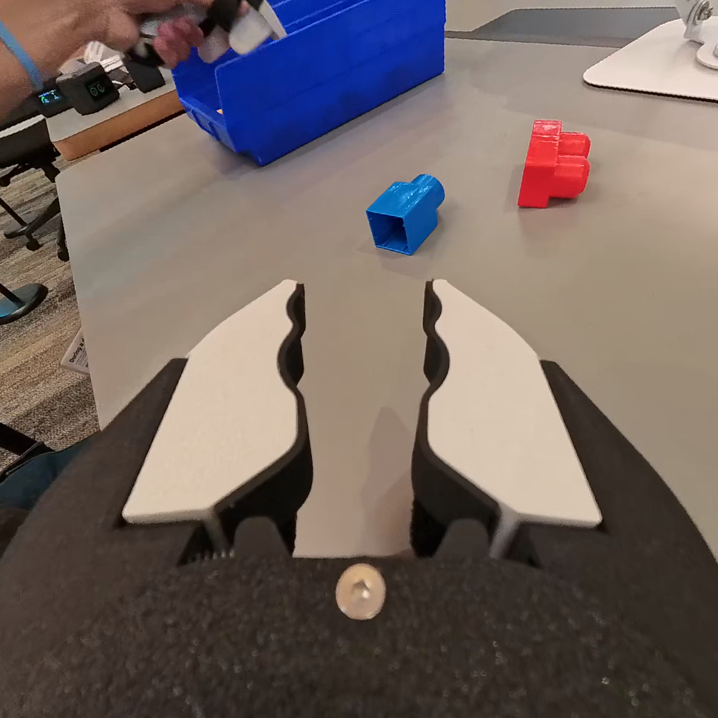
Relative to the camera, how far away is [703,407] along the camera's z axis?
16.4cm

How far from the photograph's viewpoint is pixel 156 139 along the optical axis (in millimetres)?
576

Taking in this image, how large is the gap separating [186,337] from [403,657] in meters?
0.265

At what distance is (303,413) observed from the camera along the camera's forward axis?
0.081m

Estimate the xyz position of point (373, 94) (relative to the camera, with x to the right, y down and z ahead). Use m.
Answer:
(0.018, -0.307, 0.429)

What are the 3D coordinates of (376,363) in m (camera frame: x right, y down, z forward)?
(0.010, 0.001, 0.221)

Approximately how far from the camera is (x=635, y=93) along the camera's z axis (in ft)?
1.051

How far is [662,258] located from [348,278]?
0.184 m

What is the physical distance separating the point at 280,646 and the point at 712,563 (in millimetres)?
59

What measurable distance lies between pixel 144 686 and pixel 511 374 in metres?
0.076

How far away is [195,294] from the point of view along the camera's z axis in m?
0.303

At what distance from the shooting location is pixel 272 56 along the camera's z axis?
0.348 m

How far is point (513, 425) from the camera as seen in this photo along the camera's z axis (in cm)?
7.8

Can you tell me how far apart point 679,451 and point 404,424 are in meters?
0.109

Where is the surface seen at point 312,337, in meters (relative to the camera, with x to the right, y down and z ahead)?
(-0.028, -0.015, 0.245)

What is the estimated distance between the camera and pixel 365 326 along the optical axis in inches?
9.45

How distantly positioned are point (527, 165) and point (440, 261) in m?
0.082

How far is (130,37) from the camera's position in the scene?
0.349 m
